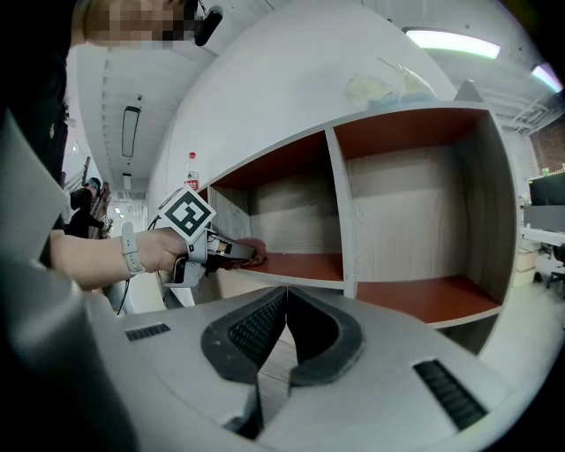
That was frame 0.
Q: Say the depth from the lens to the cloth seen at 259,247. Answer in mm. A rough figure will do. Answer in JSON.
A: {"result_mm": 296}
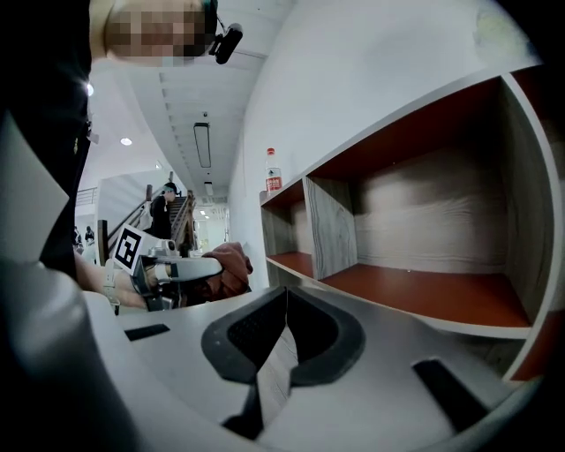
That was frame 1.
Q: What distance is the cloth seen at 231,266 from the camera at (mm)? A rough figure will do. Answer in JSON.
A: {"result_mm": 173}
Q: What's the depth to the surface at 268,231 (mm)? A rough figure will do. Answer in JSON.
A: {"result_mm": 535}
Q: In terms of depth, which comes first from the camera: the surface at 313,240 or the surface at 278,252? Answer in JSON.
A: {"result": "surface at 313,240"}
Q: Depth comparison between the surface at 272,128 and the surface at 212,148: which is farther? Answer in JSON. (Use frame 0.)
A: {"result": "surface at 212,148"}
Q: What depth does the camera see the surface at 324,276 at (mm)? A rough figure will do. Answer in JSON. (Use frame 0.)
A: {"result_mm": 182}
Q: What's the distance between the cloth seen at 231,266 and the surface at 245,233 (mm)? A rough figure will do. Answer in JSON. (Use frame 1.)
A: {"result_mm": 1443}
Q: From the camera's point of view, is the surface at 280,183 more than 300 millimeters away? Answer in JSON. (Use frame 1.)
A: {"result": true}
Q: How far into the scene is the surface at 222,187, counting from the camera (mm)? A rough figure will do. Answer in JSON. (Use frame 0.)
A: {"result_mm": 353}
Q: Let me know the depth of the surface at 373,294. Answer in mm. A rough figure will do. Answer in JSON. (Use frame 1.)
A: {"result_mm": 155}
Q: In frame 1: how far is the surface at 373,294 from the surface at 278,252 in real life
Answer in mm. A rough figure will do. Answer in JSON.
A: {"result_mm": 420}
